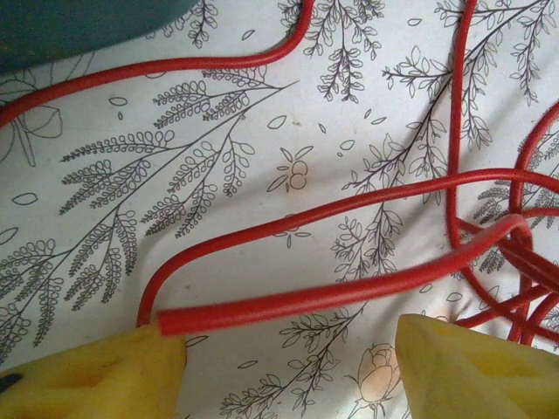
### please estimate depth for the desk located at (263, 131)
4.0 inches.

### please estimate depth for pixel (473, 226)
4.6 inches.

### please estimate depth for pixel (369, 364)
4.3 inches.

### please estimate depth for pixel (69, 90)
3.5 inches.

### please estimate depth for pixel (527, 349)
2.7 inches.

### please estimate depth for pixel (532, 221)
5.0 inches.

